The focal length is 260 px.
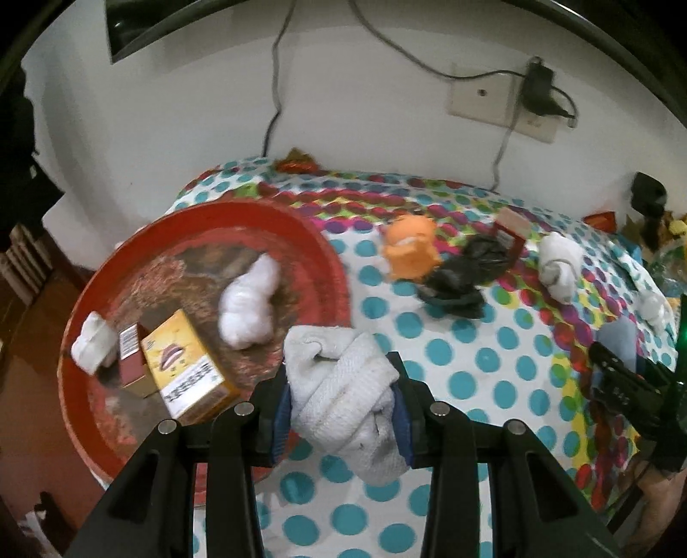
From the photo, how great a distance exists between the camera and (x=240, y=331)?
192mm

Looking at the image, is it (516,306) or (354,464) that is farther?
(516,306)

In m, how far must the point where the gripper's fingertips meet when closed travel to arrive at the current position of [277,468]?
0.100

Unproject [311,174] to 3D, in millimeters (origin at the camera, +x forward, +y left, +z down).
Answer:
(390, 50, -186)

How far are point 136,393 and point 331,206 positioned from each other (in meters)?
0.306

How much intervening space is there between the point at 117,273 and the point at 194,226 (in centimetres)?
12.6

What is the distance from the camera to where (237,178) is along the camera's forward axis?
0.353 metres

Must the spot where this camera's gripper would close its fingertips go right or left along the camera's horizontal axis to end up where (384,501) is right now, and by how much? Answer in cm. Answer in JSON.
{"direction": "right", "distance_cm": 2.8}

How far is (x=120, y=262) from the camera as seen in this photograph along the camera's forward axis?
0.252m

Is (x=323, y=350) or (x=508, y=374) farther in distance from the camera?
(x=508, y=374)

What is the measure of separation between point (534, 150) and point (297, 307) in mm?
401

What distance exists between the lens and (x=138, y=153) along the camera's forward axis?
0.419 metres

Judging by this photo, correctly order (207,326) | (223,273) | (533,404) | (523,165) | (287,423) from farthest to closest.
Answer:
(523,165) > (223,273) > (207,326) > (533,404) > (287,423)

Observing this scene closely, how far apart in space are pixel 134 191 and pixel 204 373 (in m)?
0.677

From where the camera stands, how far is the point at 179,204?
13.05 inches

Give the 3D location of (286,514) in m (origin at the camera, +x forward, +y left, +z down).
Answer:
(0.128, 0.038, 0.150)

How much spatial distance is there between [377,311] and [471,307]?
0.269 ft

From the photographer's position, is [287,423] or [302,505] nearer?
[287,423]

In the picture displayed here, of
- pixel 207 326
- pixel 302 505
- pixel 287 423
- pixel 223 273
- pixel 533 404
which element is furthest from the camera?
pixel 223 273

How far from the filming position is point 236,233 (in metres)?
0.305

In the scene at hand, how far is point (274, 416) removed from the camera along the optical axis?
2.93 inches

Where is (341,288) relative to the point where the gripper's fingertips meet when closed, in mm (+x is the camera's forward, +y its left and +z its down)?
(68, 0, -37)

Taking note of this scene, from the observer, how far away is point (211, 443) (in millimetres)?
58

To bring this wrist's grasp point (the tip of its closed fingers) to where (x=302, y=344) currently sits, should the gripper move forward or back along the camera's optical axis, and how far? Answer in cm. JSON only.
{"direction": "back", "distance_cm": 2.6}

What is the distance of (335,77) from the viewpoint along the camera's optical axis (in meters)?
0.280

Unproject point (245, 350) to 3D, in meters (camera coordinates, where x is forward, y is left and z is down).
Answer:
(0.208, 0.081, 0.049)

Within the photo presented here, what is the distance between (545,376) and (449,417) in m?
0.185
